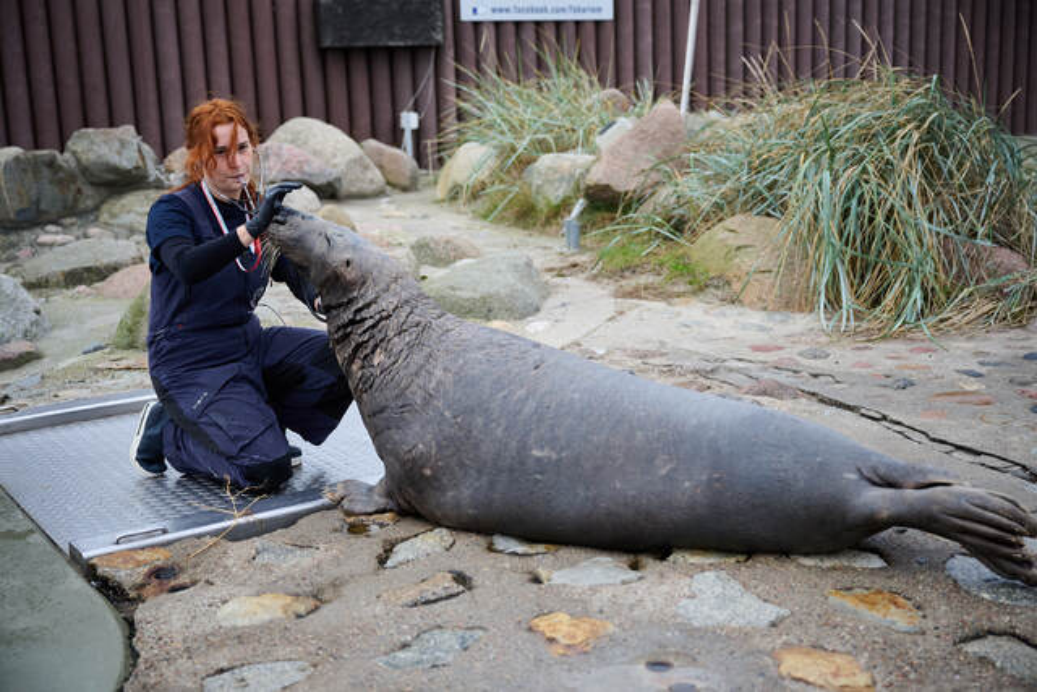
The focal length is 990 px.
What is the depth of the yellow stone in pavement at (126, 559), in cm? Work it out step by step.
Edges: (90, 563), (168, 551)
Real span ≈ 21.3 cm
Apparent span = sqrt((168 - 90)^2 + (563 - 551)^2) = 79 px
Depth = focal length * real span / apparent span = 990 * 21.3 / 79 = 266.9 cm
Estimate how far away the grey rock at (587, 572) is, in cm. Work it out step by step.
Edges: (544, 582), (641, 574)
Real span ≈ 23.1 cm
Apparent span = sqrt((641 - 544)^2 + (582 - 574)^2) = 97 px
Depth = focal length * real span / apparent span = 990 * 23.1 / 97 = 235.8 cm
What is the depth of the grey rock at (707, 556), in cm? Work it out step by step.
Edges: (669, 555), (745, 561)
Real span ≈ 18.6 cm
Apparent span = sqrt((745 - 669)^2 + (561 - 555)^2) = 76 px
Depth = focal length * real span / apparent span = 990 * 18.6 / 76 = 242.3 cm
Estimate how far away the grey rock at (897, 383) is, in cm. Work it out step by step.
Edges: (882, 385), (916, 385)
Real span ≈ 13.7 cm
Apparent span = 916 - 882 = 34 px
Depth = focal length * real span / apparent span = 990 * 13.7 / 34 = 398.9 cm
